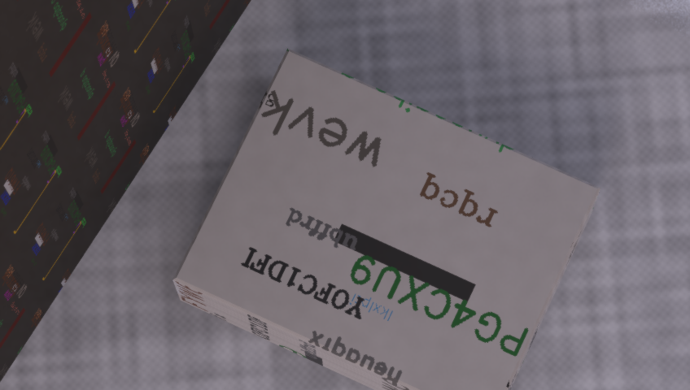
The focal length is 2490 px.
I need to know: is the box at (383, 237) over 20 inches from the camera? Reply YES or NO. YES
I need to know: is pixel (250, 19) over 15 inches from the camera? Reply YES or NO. YES
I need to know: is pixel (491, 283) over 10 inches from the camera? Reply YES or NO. YES
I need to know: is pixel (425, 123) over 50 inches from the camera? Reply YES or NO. NO
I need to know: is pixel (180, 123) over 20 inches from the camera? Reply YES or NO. YES
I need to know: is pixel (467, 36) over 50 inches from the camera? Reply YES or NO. NO
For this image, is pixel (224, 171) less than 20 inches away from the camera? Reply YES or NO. NO
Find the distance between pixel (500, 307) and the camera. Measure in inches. About 25.7 inches from the camera.
